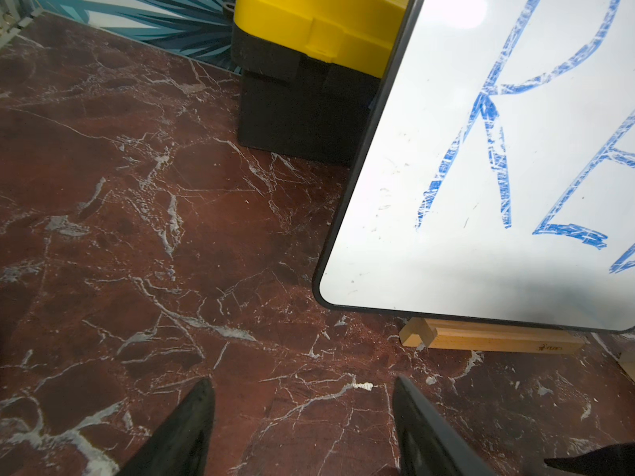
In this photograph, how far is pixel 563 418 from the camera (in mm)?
316

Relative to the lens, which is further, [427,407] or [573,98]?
[573,98]

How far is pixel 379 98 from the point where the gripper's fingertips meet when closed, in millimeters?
134

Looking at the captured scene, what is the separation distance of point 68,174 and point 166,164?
0.280ft

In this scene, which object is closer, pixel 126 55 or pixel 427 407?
pixel 427 407

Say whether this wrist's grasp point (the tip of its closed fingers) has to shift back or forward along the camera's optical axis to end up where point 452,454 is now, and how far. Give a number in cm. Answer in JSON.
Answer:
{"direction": "back", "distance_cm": 3.1}

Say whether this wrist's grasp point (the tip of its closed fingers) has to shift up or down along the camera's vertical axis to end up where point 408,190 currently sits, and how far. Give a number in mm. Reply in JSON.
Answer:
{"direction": "up", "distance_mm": 79}

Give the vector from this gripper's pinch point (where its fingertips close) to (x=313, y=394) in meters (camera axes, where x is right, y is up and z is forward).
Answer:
(0.002, -0.075, 0.134)

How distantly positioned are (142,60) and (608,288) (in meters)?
0.602

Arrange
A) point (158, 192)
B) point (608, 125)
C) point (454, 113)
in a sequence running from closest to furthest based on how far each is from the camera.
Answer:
point (454, 113) < point (608, 125) < point (158, 192)

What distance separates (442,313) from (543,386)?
7.71 inches

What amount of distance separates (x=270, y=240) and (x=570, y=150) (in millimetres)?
248

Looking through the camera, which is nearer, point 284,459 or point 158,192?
point 284,459

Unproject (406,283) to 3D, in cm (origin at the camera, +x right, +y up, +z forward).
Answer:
(7.2, -3.4, 22.0)

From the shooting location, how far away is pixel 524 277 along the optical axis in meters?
0.249

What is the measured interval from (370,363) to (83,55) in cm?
48.0

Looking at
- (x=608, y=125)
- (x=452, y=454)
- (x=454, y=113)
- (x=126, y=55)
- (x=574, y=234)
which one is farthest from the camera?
(x=126, y=55)

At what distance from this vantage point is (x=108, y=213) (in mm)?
237

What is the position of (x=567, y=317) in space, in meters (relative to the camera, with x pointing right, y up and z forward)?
(0.265, -0.080, 0.299)

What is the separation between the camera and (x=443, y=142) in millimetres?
165

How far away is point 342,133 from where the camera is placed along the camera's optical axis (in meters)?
0.332

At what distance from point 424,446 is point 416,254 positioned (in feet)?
0.482

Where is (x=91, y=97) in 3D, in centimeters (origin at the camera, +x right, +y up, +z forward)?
(-26.0, 15.1, 29.2)

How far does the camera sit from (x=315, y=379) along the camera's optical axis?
23.5cm

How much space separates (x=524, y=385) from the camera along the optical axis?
31.9 cm

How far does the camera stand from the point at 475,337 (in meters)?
0.247

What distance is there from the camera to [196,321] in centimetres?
22.2
